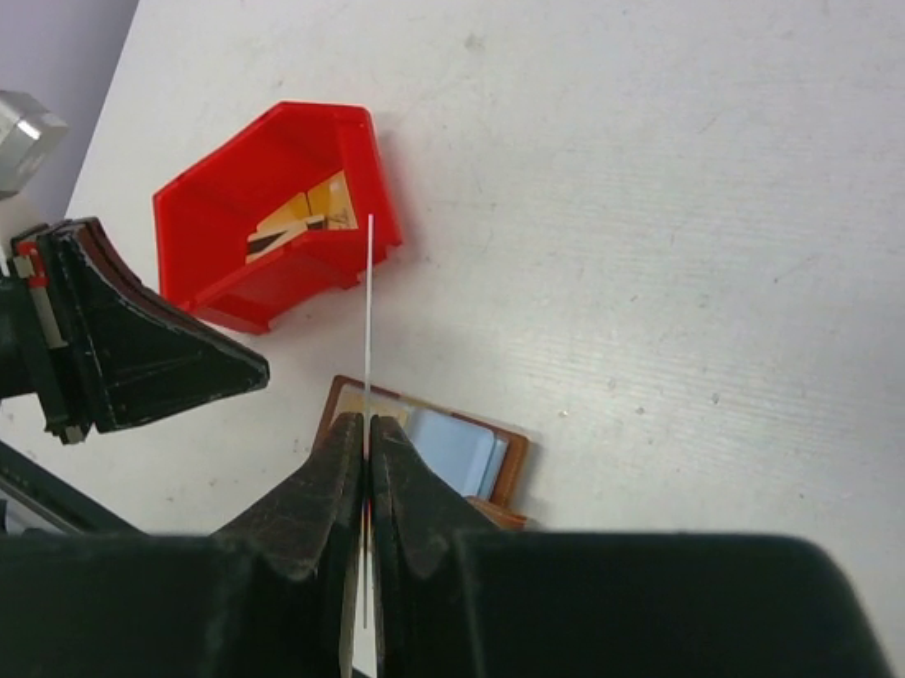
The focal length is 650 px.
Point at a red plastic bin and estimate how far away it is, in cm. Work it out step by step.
Pixel: (295, 145)
Edges: (160, 276), (379, 162)
Size in the image = √((379 − 160)² + (276 − 162)²) = 247 px
Physical size ≈ 18.3 cm
Distance from the camera = focal length × physical size / size in the image = 650 × 18.3 / 247 = 48.2 cm
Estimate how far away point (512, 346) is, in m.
0.40
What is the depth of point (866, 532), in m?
0.29
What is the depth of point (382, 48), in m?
0.52
